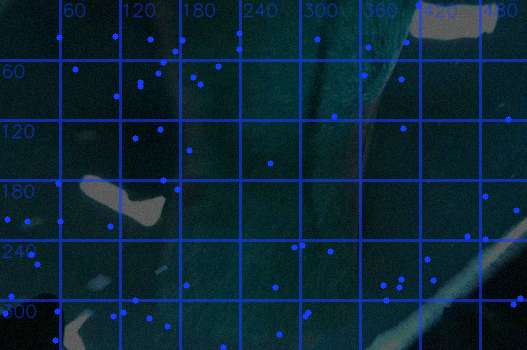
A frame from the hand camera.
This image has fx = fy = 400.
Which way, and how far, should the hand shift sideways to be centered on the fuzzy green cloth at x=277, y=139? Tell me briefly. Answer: Close to 7 millimetres right.
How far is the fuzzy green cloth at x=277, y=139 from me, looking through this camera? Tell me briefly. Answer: About 107 millimetres.
